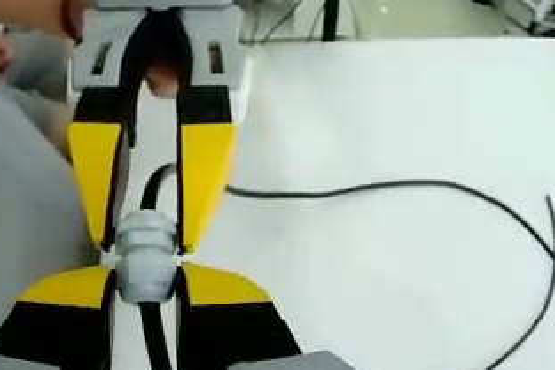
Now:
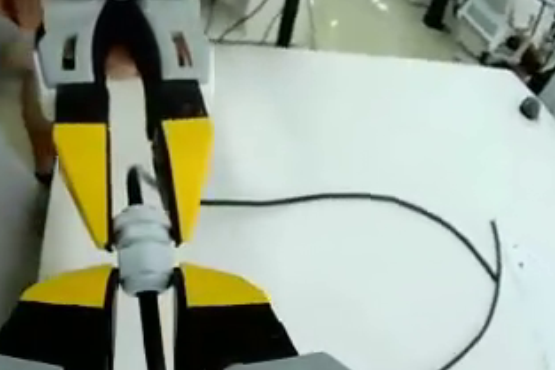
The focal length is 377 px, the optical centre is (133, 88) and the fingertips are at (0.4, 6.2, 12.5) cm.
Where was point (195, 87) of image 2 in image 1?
[224, 93]
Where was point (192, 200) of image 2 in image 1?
[205, 205]
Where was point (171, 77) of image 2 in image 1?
[200, 84]
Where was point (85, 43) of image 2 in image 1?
[118, 51]
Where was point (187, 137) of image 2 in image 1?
[204, 142]
